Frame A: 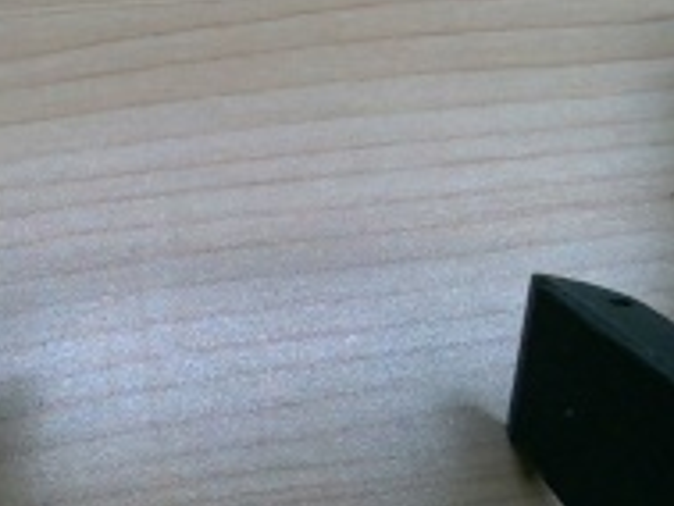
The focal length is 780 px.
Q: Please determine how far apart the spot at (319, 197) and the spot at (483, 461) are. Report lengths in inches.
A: 1.9 in
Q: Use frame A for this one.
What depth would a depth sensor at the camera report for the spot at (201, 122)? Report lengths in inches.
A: 5.2 in
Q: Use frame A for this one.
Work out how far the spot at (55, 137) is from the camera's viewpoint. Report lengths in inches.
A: 4.9 in
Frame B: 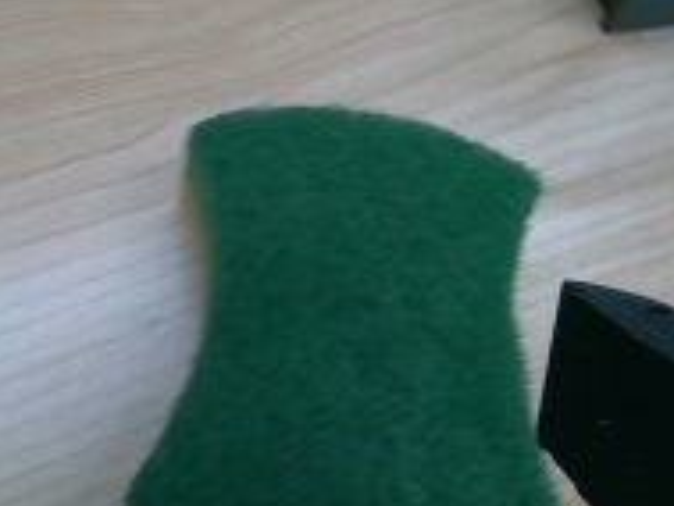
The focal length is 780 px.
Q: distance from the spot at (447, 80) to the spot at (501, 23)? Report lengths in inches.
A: 1.2 in
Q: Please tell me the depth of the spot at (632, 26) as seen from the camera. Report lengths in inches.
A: 9.7 in
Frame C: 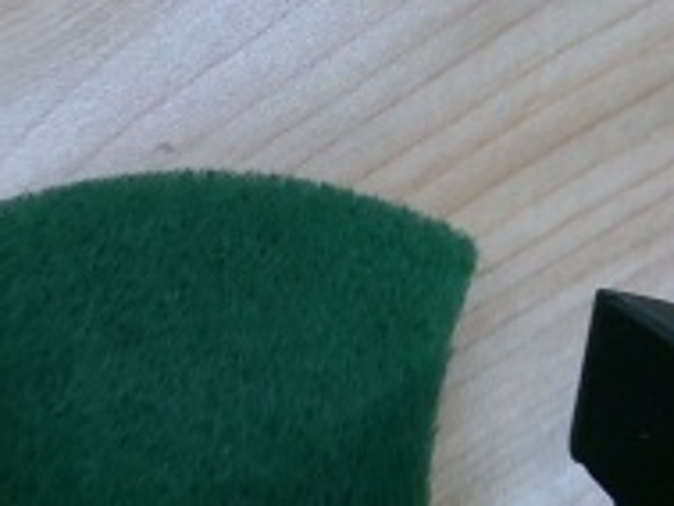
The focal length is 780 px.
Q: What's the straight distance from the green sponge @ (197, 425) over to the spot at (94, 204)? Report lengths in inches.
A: 1.3 in
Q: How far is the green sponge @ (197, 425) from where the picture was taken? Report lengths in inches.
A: 3.8 in
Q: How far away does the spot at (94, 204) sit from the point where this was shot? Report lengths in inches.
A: 3.9 in
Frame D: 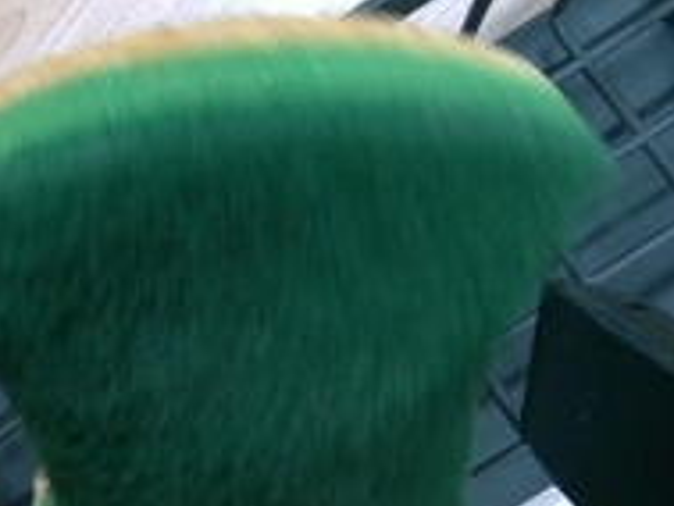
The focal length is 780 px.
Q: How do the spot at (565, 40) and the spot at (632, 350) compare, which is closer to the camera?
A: the spot at (632, 350)
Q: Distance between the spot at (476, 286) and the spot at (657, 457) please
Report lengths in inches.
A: 1.0 in
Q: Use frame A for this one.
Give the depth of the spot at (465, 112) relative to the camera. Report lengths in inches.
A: 5.6 in
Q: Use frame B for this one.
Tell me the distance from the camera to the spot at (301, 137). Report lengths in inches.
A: 6.6 in
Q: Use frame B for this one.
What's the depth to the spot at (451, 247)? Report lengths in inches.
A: 6.4 in
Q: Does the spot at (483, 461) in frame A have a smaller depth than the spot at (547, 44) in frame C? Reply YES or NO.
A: YES
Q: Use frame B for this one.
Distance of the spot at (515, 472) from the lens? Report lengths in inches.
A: 5.6 in
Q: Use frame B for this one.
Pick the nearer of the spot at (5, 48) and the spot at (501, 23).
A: the spot at (5, 48)
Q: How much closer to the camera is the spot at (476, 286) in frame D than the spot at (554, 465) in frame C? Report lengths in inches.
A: 2.0 in
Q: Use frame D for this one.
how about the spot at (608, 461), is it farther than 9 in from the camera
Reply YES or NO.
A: NO
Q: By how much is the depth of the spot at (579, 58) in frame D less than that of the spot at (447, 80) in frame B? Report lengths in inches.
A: 1.5 in
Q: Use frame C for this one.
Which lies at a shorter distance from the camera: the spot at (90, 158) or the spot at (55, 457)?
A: the spot at (55, 457)
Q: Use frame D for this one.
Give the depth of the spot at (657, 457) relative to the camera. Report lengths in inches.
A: 3.3 in
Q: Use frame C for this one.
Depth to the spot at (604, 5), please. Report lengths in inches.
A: 5.9 in
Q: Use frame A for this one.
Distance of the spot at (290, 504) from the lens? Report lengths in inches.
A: 4.0 in
